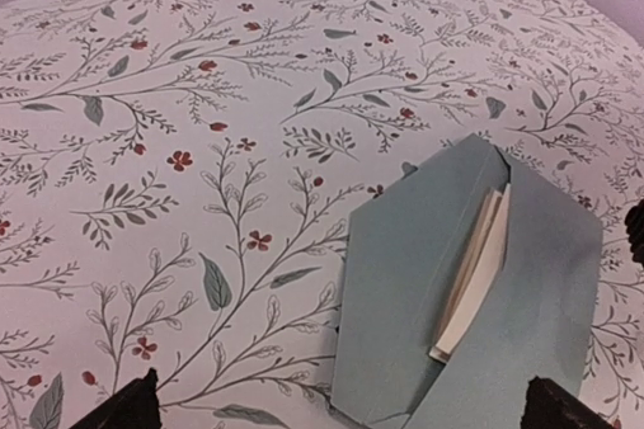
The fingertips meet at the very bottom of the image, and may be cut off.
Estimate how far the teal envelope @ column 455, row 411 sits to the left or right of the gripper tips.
Measured sideways from the fingers, the position of the teal envelope is 0.054 m right.
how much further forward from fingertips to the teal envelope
To be level with the teal envelope, the gripper must still advance 0.057 m.
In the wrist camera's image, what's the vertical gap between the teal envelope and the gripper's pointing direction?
Measured in the wrist cam image, the teal envelope's vertical distance from the end effector's aim line is 0.086 m down.
